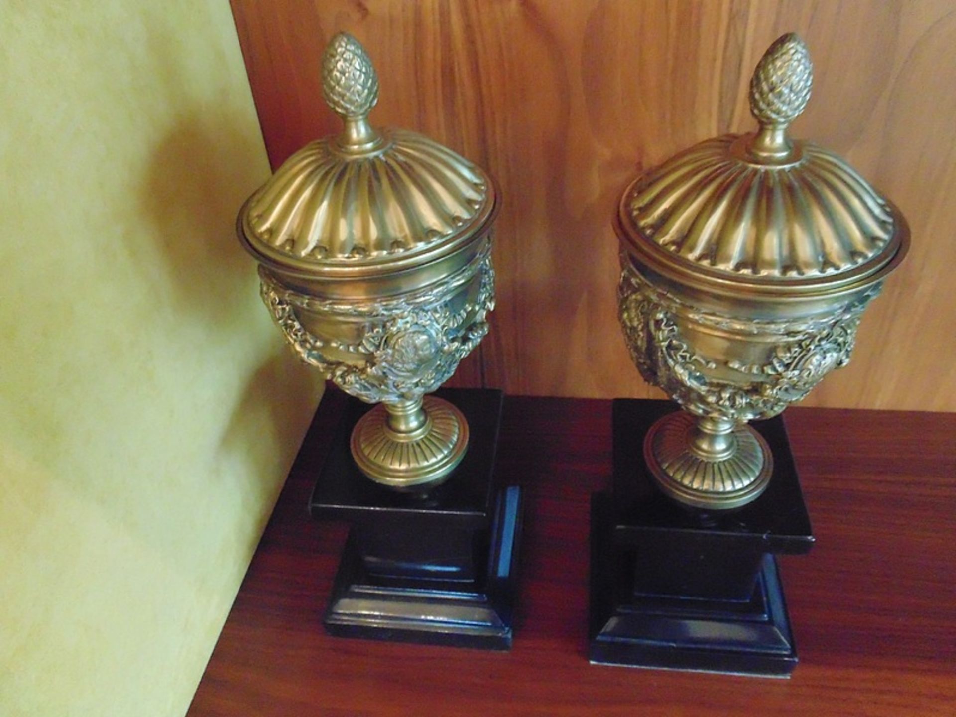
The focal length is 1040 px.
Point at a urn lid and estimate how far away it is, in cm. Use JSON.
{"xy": [762, 203], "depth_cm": 48.4}
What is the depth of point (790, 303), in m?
0.477
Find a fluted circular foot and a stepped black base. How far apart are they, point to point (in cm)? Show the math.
Fluted circular foot: pixel (709, 470), depth: about 59.6 cm
Stepped black base: pixel (691, 566), depth: about 61.5 cm
Difference across the image: about 5.9 cm
Depth difference = 61.5 - 59.6 = 1.9 cm
Distance = sqrt(difference across the image^2 + depth difference^2) = sqrt(5.9^2 + 1.9^2) = 6.2 cm
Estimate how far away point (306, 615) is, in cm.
67.1
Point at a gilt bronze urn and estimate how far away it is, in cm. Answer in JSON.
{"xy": [391, 349], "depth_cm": 52.4}
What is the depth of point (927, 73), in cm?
60.8
